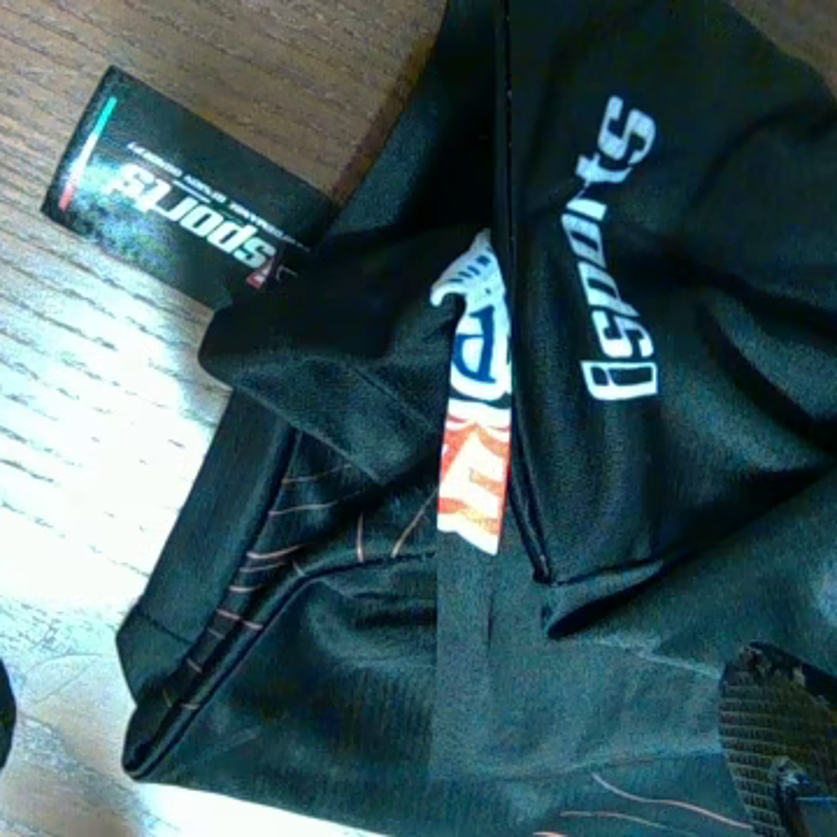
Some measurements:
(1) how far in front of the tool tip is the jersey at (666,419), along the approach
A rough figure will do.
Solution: 6 centimeters
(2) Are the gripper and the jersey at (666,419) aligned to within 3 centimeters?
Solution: No
